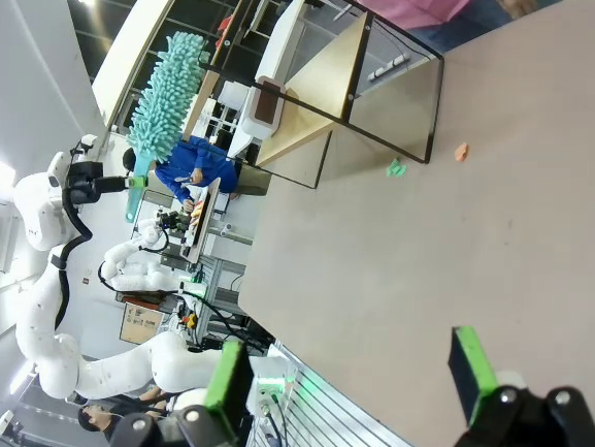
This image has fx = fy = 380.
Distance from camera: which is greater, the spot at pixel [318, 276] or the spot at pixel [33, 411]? The farther one is the spot at pixel [33, 411].
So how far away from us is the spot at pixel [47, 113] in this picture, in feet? Its depth is about 9.1 ft.
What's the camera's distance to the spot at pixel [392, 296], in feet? Approximately 1.7 ft.
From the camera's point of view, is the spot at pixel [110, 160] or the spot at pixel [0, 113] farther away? The spot at pixel [110, 160] is deeper.
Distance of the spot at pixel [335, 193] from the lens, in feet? It's about 2.6 ft away.
